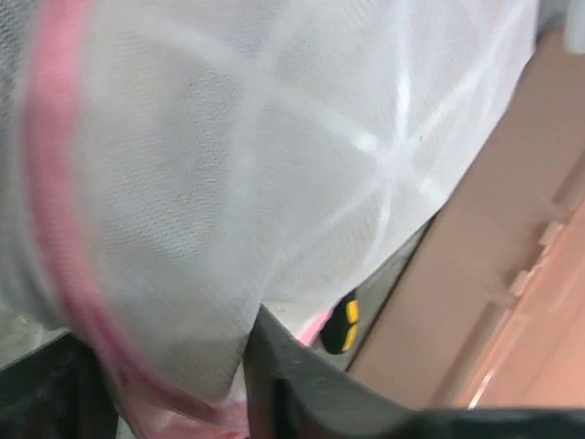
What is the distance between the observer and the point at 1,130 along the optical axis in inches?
4.07

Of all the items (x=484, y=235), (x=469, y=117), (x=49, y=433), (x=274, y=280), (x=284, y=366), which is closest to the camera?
(x=49, y=433)

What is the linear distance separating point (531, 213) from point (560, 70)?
13.3cm

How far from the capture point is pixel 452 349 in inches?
19.18

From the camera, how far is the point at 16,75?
10.0cm

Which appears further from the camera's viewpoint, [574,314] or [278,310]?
[574,314]

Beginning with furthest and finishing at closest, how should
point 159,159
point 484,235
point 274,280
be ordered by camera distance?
point 484,235 → point 274,280 → point 159,159

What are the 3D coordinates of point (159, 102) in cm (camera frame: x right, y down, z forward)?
(-3.0, -2.6, 11.5)

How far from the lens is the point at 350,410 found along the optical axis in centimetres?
7.3

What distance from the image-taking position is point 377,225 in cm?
16.7

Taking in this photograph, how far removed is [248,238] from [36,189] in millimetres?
53

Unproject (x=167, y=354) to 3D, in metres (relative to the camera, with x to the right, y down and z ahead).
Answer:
(-0.031, 0.034, 0.125)

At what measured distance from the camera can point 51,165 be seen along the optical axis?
0.103 meters

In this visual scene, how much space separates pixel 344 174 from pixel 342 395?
0.079 m

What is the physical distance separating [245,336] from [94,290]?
0.042 metres

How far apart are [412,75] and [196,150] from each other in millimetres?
67

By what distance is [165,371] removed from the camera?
12.6cm

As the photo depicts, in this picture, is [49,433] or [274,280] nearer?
[49,433]

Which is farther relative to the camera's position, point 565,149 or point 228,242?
point 565,149

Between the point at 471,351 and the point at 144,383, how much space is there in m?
0.406

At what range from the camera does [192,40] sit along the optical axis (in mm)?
116

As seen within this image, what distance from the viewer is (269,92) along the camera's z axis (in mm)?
129

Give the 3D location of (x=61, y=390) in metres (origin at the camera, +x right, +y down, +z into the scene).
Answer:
(-0.037, 0.028, 0.078)
